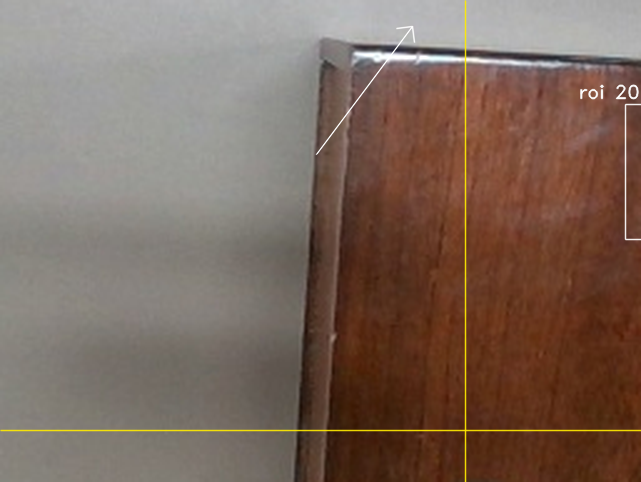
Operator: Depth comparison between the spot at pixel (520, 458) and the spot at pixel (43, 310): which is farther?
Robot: spot at pixel (43, 310)
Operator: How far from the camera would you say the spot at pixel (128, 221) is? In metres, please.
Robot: 0.577
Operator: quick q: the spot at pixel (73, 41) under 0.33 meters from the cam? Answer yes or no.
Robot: no
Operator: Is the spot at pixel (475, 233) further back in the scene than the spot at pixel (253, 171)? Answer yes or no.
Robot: no
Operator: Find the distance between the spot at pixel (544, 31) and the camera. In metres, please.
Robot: 0.572
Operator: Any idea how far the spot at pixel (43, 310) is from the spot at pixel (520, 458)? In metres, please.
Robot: 0.312
